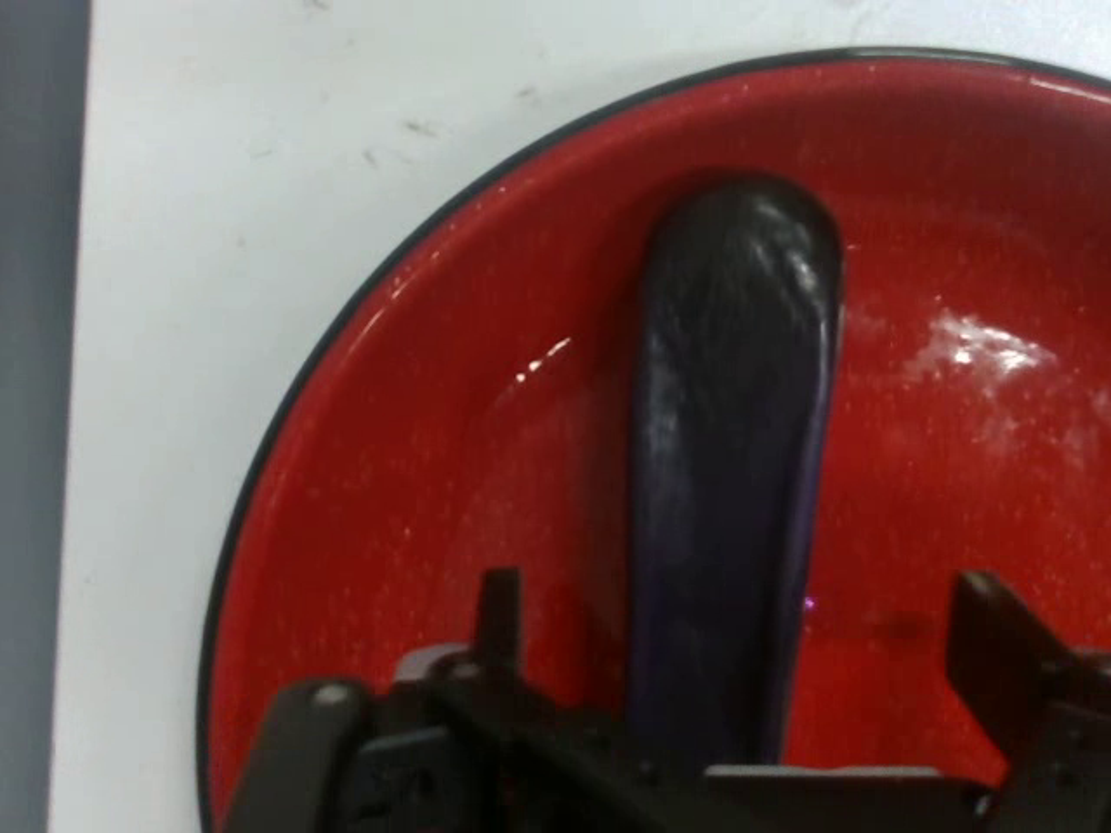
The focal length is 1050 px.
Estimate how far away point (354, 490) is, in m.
0.221
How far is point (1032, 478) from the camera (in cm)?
21.8
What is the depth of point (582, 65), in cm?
24.4
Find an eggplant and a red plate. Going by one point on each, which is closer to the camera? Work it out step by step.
Eggplant: at (729, 452), depth ≈ 19.1 cm
Red plate: at (398, 521), depth ≈ 22.9 cm
Comparison: 19.1 < 22.9
Closer to the camera: eggplant
